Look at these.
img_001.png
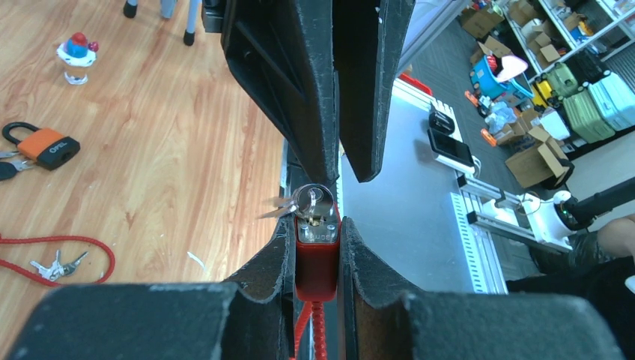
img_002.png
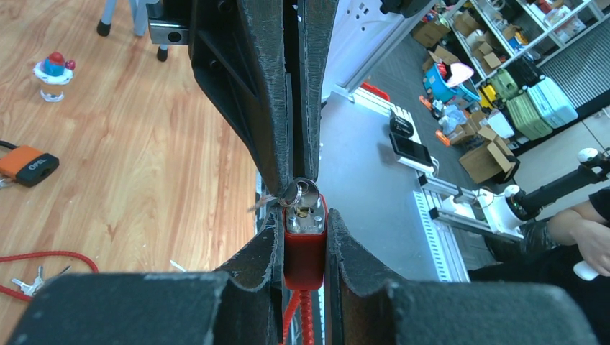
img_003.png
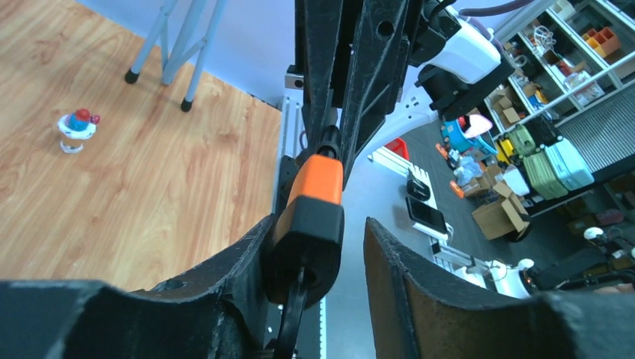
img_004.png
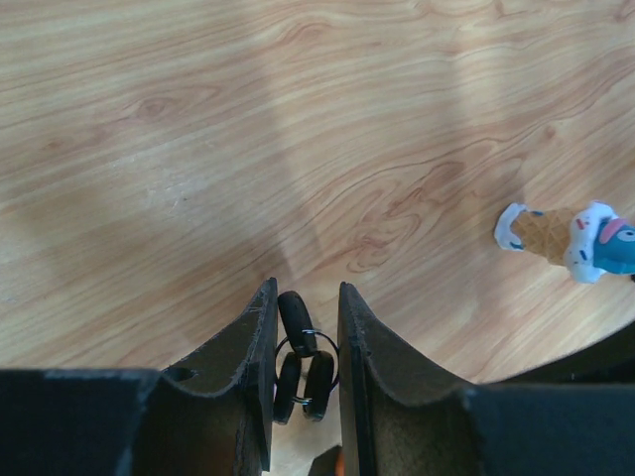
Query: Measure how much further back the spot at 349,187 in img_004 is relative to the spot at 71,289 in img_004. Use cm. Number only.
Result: 5.1
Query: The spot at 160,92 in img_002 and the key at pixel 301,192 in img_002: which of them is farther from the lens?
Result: spot at 160,92 in img_002
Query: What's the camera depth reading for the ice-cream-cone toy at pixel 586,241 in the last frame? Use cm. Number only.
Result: 19.8
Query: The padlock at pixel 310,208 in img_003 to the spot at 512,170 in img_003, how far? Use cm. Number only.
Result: 398.0
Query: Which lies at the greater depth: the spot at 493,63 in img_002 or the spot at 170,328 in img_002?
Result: spot at 493,63 in img_002
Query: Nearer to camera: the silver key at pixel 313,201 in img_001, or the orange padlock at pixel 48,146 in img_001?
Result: silver key
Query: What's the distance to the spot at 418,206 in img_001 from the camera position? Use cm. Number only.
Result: 73.1
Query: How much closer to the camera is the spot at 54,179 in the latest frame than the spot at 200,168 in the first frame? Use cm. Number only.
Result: 38.4
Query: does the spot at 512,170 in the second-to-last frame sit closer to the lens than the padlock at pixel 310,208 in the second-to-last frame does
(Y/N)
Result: N
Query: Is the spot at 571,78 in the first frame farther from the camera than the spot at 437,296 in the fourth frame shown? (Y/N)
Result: Y
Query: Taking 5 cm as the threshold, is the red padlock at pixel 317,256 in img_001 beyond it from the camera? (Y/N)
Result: Y
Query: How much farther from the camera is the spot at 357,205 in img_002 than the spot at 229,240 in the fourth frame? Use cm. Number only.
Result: 54.9
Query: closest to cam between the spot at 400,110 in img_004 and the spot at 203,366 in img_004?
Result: spot at 203,366 in img_004
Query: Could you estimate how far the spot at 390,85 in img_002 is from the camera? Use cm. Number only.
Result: 327.6
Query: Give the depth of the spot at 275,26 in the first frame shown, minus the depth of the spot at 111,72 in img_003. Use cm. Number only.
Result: -43.6
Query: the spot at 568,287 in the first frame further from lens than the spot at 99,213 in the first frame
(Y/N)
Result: Y
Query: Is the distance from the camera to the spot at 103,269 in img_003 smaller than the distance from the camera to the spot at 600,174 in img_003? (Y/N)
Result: Y
